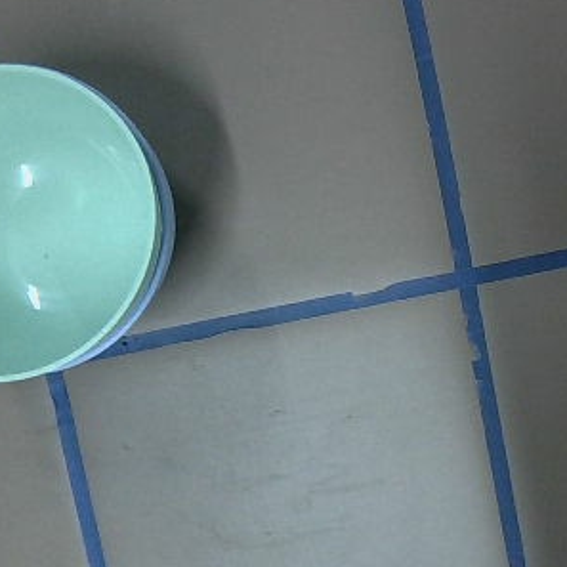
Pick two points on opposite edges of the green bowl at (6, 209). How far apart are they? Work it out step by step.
Real size ~ 14.9 cm
Opposite edges: (6, 65), (6, 380)
Apparent size = 380 - 65 = 315 px
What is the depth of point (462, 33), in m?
0.477
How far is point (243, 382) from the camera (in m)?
0.501
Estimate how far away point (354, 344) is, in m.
0.497
